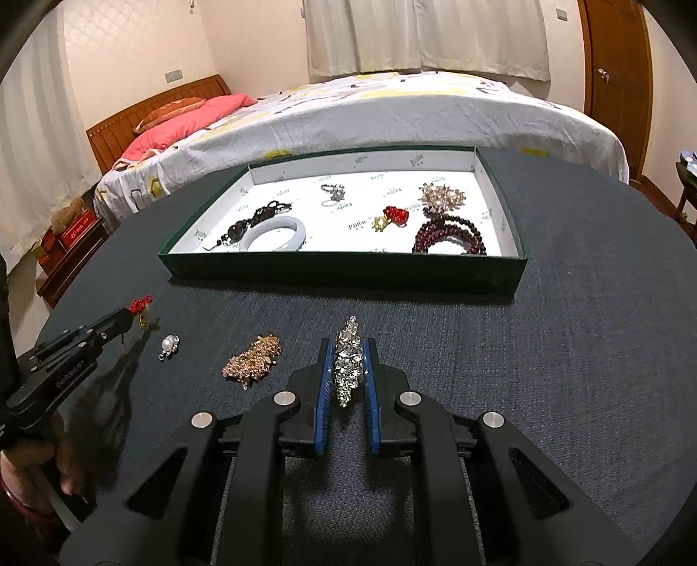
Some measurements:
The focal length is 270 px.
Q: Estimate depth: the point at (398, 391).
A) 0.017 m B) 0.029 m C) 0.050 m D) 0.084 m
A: D) 0.084 m
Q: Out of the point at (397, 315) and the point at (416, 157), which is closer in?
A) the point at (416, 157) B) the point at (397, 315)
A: B) the point at (397, 315)
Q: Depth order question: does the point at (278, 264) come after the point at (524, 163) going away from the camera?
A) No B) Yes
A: A) No
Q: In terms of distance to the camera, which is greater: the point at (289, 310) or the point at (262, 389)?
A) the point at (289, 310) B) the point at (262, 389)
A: A) the point at (289, 310)
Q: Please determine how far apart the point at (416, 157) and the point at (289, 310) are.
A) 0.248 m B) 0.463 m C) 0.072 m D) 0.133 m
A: A) 0.248 m
